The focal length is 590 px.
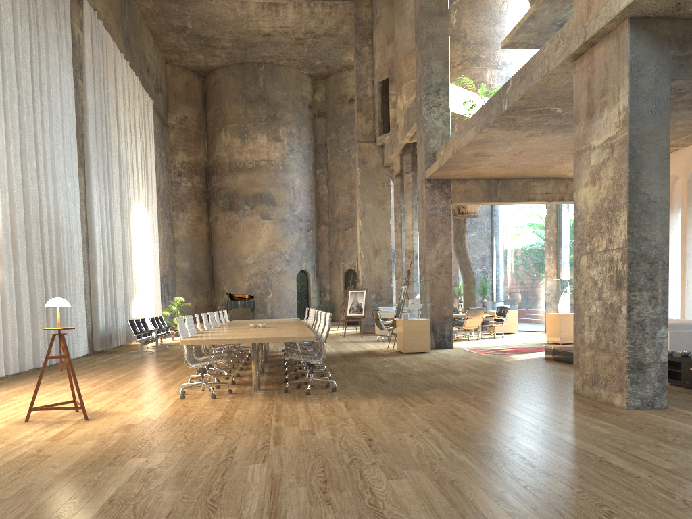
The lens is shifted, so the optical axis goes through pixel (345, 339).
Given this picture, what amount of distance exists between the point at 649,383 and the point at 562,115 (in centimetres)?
474

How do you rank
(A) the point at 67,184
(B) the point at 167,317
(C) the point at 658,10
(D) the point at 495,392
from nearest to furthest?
(C) the point at 658,10
(D) the point at 495,392
(A) the point at 67,184
(B) the point at 167,317

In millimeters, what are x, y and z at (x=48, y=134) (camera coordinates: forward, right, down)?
(11934, -5968, -4133)

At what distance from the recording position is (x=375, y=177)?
66.2 ft

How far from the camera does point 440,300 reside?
13.6 meters

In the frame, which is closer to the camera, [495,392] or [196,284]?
[495,392]

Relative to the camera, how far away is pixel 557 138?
10197 mm

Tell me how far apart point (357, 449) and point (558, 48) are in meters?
5.82

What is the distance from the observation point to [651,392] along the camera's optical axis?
238 inches

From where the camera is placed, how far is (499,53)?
16.1 metres

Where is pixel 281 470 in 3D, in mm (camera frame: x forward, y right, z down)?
(4178, -454, 916)

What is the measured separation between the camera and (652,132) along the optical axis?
5.86 metres

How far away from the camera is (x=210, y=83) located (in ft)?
87.6

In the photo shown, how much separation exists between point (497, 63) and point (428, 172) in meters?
5.40

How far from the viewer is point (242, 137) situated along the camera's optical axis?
85.4ft

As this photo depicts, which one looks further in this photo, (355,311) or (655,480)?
(355,311)

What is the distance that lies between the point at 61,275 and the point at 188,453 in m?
9.02

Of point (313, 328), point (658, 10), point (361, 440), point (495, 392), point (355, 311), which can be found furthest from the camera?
point (355, 311)

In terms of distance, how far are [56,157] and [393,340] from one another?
9.38m

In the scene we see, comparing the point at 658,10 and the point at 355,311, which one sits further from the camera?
the point at 355,311

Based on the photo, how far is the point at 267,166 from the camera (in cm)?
2610

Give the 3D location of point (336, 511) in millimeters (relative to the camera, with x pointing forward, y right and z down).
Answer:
(3322, -51, 963)

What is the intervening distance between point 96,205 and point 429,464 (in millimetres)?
13271
